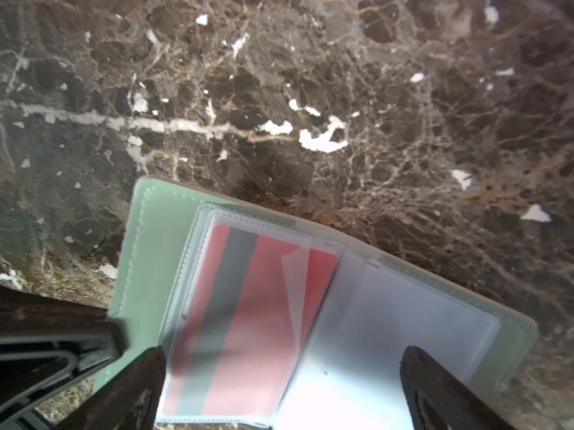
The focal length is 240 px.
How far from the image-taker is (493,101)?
0.305 ft

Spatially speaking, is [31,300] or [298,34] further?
[298,34]

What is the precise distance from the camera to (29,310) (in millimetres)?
78

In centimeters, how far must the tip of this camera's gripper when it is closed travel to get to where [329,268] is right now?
3.9

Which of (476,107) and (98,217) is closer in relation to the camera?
(476,107)

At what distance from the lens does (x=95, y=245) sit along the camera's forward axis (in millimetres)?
146

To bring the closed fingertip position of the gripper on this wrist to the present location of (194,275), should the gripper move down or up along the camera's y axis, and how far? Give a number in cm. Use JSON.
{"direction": "up", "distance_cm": 3.4}

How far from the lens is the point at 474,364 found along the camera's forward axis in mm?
93

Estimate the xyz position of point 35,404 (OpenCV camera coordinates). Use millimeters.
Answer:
(-89, 63, 81)

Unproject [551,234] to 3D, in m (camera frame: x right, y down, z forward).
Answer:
(0.098, 0.007, 0.092)

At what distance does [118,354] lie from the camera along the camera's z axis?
8.8 cm

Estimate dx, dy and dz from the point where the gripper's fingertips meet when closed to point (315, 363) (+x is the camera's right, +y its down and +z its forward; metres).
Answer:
(0.015, 0.006, 0.010)

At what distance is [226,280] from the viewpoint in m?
0.09

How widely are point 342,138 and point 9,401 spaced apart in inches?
5.90

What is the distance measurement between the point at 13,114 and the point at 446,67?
0.24 meters

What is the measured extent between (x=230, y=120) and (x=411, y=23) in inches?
3.27

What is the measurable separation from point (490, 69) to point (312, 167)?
73 mm

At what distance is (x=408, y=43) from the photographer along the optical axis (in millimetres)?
98

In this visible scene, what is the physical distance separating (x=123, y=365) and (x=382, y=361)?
0.366 ft

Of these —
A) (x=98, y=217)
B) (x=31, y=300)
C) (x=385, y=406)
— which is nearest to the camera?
(x=31, y=300)

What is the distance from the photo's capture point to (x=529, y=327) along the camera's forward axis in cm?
9.6

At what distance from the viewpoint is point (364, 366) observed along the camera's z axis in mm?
100

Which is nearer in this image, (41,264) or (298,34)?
(298,34)

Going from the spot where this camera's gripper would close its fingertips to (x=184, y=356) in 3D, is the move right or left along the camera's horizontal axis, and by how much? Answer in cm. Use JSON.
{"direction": "left", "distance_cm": 3.6}

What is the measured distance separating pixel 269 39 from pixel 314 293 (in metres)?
0.11

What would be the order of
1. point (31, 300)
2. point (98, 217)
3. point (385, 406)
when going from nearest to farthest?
point (31, 300), point (385, 406), point (98, 217)

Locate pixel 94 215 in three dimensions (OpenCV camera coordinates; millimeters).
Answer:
(-117, 0, 144)
